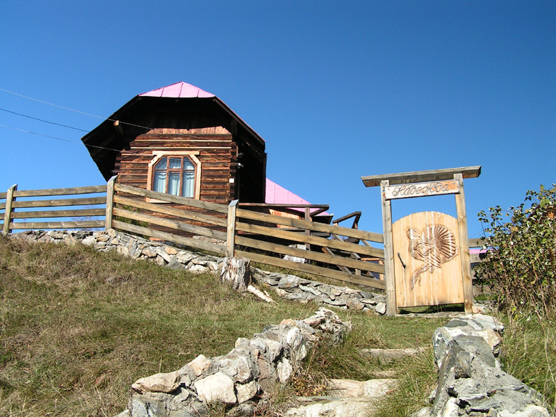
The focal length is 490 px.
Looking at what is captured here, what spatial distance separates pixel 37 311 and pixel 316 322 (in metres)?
4.30

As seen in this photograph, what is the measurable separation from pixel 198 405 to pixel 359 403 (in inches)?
54.5

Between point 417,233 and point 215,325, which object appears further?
point 417,233

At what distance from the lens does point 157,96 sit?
51.9ft

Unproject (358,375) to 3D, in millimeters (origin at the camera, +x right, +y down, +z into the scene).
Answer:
(848, 1750, 5176)

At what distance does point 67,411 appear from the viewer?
451 cm

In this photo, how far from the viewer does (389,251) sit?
966 centimetres

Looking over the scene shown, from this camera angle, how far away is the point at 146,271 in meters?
10.4

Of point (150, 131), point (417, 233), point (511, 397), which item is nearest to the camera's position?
point (511, 397)

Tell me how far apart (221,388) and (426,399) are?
1.70 meters

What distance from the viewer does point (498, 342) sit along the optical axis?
416cm

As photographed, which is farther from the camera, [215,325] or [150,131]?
[150,131]

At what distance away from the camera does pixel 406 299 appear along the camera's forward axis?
9.34m

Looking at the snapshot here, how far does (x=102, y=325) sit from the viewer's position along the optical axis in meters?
6.50

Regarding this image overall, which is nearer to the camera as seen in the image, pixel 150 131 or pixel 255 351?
pixel 255 351

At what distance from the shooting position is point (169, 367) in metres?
5.28

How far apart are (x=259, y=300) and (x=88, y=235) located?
16.1 feet

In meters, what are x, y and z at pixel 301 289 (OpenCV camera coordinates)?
(0.50, 1.75, 10.71)

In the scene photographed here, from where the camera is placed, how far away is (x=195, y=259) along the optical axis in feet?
36.8

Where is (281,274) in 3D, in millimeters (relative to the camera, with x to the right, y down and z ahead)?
(69, 1470, 10945)

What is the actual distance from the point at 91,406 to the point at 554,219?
21.6 feet

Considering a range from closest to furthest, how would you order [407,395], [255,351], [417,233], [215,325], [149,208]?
1. [407,395]
2. [255,351]
3. [215,325]
4. [417,233]
5. [149,208]

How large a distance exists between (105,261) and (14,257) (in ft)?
6.06
